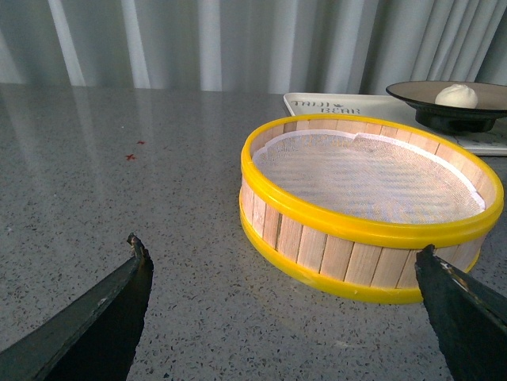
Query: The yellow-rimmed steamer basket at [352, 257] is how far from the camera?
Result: 21cm
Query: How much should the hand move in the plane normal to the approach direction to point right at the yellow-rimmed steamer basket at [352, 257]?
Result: 6cm right / 7cm down
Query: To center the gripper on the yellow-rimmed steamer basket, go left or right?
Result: Right
